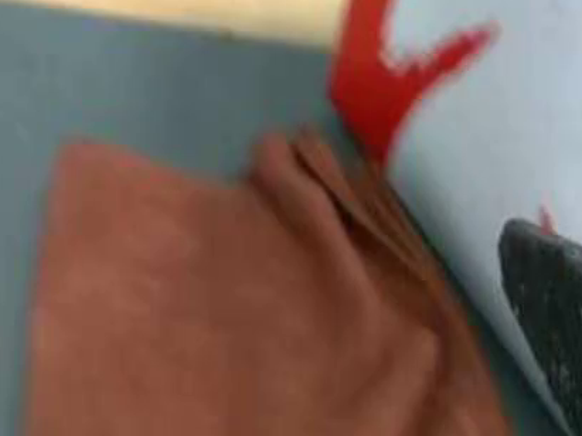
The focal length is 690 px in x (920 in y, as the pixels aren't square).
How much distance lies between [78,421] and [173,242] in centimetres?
8.0

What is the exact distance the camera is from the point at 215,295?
0.246 m

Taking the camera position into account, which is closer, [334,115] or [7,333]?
[7,333]

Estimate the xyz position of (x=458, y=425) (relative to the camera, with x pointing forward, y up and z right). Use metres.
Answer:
(0.219, -0.046, 0.048)

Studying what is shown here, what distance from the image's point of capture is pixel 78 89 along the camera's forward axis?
357 mm

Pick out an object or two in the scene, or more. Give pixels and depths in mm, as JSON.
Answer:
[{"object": "towel", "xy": [235, 399], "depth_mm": 212}]

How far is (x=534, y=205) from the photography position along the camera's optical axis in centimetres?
23.6

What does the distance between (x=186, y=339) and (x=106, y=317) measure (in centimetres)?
2.7

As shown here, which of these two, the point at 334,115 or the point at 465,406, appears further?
the point at 334,115

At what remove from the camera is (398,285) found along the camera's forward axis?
10.26 inches

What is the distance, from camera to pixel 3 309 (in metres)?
0.231

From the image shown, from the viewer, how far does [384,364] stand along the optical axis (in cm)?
23.2

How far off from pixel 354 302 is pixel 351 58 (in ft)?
0.410

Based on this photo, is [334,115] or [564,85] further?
[334,115]

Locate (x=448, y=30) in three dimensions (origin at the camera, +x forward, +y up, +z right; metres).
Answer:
(0.270, 0.051, 0.056)

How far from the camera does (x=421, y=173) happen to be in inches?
11.64

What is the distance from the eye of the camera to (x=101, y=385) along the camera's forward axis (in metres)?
0.202

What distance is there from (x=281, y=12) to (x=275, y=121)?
142 millimetres
